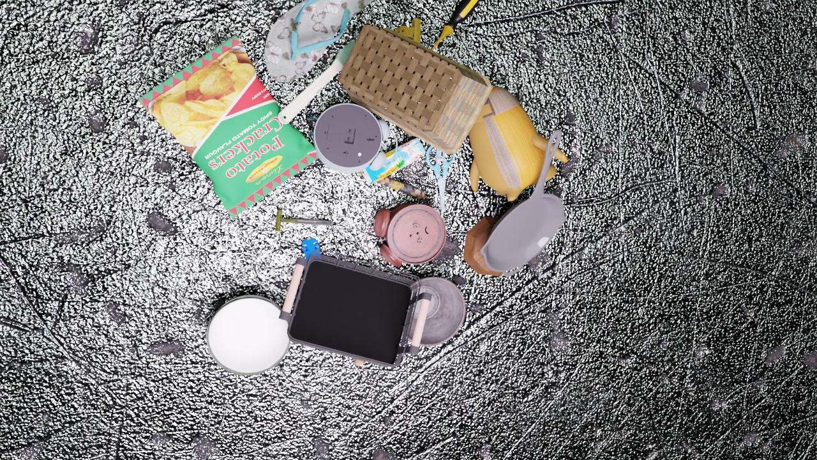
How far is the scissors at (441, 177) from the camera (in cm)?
118.1
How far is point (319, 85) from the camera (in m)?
1.048
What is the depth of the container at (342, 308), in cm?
104.7
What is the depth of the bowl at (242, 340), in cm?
111.5
